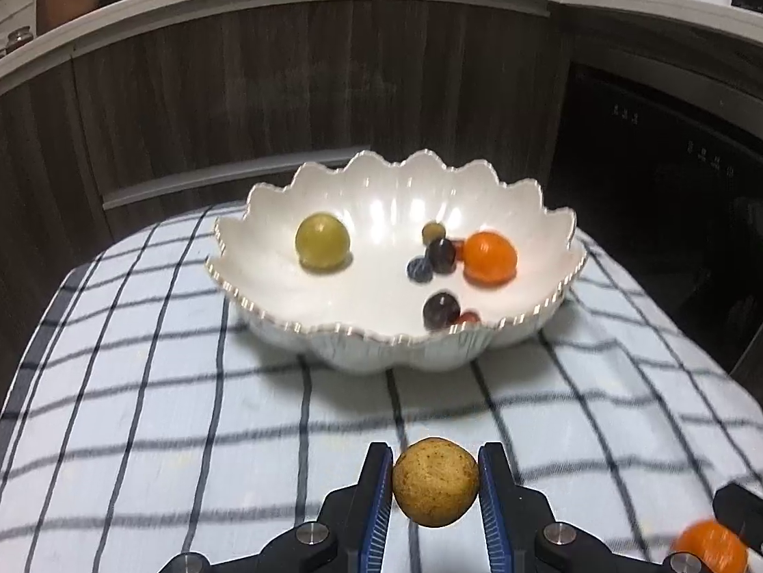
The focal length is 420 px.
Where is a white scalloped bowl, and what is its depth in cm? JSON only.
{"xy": [377, 310], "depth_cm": 31.6}
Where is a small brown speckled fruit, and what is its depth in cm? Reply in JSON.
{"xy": [433, 470], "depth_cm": 10.8}
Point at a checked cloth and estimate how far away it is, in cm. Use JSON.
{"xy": [152, 433], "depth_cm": 22.4}
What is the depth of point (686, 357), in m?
0.30
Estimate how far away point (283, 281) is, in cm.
32.9
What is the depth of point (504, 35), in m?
0.65
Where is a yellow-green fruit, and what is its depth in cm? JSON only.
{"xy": [323, 235], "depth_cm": 32.7}
